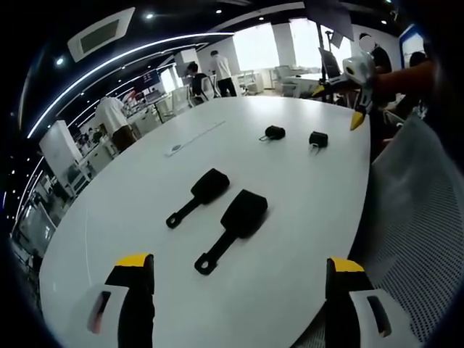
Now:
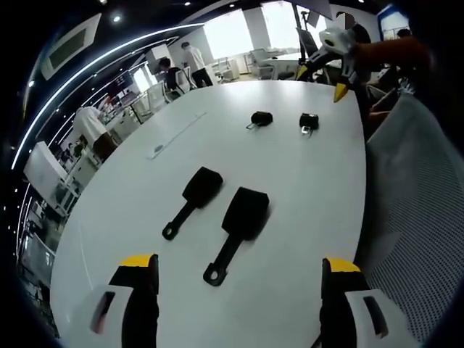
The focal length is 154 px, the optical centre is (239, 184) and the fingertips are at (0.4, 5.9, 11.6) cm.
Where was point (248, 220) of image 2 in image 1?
[245, 219]
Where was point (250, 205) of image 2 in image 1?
[249, 206]
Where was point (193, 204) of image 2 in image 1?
[199, 200]
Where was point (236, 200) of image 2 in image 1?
[237, 200]
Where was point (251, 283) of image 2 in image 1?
[239, 277]
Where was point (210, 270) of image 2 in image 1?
[202, 260]
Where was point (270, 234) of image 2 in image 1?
[265, 235]
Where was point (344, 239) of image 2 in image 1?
[335, 248]
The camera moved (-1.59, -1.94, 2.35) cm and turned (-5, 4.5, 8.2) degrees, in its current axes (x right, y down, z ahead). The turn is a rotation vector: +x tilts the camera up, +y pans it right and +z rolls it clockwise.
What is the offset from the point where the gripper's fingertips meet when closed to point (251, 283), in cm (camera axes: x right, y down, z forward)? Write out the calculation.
Match in image 1: (239, 277)
Lens distortion: too large to triangulate
Depth ≈ 18.4 cm
Right of the camera ≈ 1.8 cm
Down from the camera ≈ 13.9 cm
From the fingertips = (right, down, depth) − fingertips = (1.8, 13.9, 18.4) − (0.4, 5.9, 11.6) = (1.4, 8.0, 6.8) cm
If I closed now, would that point be between the fingertips? no
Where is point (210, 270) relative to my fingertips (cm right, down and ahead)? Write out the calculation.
Match in image 1: (202, 260)
Lens distortion: too large to triangulate
Depth ≈ 20.2 cm
Right of the camera ≈ -4.3 cm
Down from the camera ≈ 13.0 cm
From the fingertips = (right, down, depth) − fingertips = (-4.3, 13.0, 20.2) − (0.4, 5.9, 11.6) = (-4.7, 7.1, 8.6) cm
If I closed now, would that point be between the fingertips? no
